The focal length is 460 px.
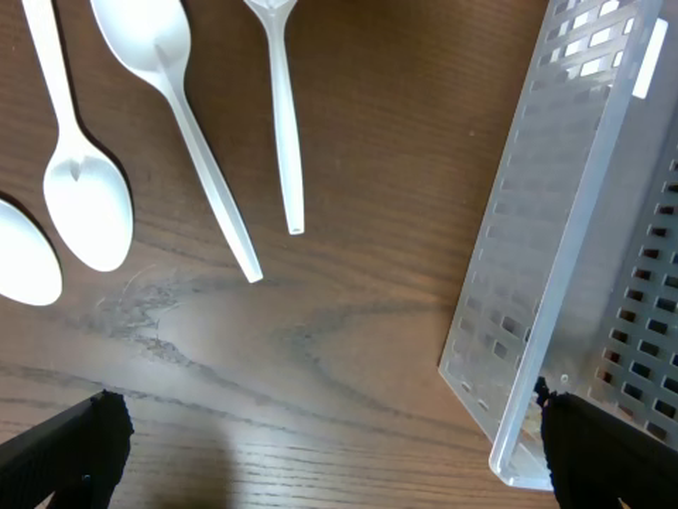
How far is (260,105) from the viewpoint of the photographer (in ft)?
0.757

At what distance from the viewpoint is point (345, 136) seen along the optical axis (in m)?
0.243

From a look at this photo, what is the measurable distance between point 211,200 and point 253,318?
0.068 metres

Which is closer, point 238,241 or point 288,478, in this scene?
point 238,241

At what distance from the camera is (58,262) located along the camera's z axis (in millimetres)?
223

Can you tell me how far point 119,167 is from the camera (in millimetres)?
221

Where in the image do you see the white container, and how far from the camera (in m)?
(640, 242), 0.287 m

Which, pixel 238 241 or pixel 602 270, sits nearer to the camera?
pixel 238 241

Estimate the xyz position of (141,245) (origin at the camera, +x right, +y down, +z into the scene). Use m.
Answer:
(-0.100, -0.005, 0.230)

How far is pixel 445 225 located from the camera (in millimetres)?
265

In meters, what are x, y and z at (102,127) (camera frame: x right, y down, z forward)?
(-0.113, -0.061, 0.216)

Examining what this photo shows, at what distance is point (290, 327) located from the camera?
0.840 ft

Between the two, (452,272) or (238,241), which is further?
(452,272)

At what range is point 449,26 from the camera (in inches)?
9.64

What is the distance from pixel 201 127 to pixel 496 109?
6.36 inches

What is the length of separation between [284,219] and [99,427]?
16.8 centimetres

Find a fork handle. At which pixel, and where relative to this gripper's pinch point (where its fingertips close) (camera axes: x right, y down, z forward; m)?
[286,127], offset (-0.024, -0.098, 0.138)

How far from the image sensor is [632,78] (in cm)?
17.9

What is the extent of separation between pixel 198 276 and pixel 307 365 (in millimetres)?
79
